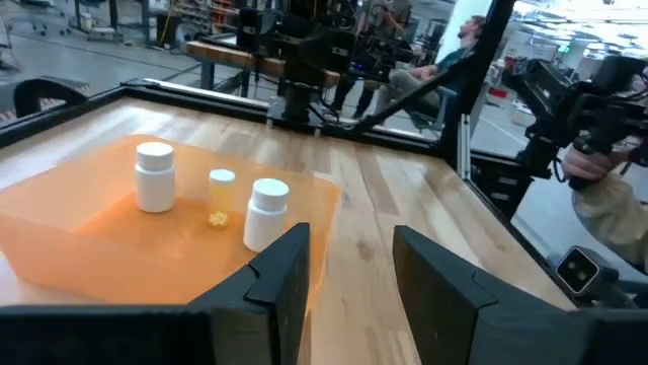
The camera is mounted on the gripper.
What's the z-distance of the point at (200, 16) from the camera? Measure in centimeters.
401.0
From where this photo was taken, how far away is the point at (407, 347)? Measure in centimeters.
28.8
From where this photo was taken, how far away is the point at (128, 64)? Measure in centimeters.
382.1
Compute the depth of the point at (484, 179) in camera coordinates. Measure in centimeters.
80.9
